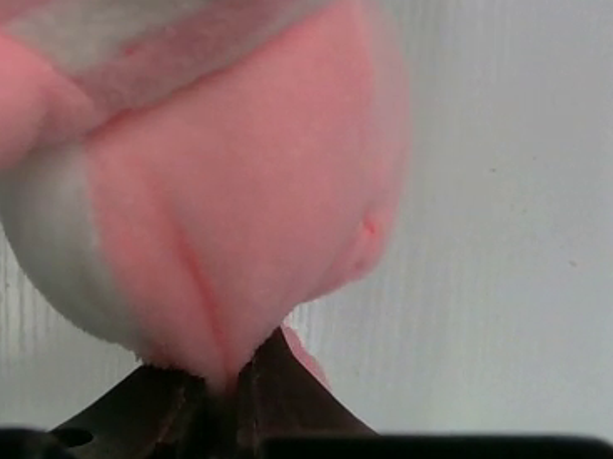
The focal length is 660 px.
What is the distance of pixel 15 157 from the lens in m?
0.085

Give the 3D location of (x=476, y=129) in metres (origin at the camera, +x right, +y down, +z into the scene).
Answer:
(0.062, -0.037, 0.247)

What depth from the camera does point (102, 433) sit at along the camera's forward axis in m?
0.073

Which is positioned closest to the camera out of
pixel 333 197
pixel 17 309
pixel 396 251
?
pixel 333 197

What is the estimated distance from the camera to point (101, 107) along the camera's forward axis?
0.087 metres

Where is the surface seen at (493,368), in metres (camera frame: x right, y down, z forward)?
(0.071, 0.053, 0.260)

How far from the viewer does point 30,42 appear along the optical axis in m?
0.080

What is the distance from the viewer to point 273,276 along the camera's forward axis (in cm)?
10.2

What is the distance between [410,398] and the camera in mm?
254

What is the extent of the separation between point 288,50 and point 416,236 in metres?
0.160

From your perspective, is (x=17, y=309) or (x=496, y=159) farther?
(x=496, y=159)

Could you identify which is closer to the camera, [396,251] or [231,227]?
[231,227]

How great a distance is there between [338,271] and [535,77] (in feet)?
0.529

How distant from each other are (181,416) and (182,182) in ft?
0.106

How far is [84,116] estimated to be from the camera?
86mm

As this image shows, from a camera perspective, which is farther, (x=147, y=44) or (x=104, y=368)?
(x=104, y=368)

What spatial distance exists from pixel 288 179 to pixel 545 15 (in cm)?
18.7

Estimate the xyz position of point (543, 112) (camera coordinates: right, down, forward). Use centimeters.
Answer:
(8.8, -4.3, 25.2)

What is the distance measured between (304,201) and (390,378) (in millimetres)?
164

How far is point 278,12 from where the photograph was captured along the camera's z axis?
0.294 ft

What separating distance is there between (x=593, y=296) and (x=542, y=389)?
4.2 centimetres

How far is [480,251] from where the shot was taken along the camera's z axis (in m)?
0.253

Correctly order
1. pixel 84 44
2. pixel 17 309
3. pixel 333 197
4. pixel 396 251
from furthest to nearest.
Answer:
pixel 396 251 > pixel 17 309 > pixel 333 197 > pixel 84 44
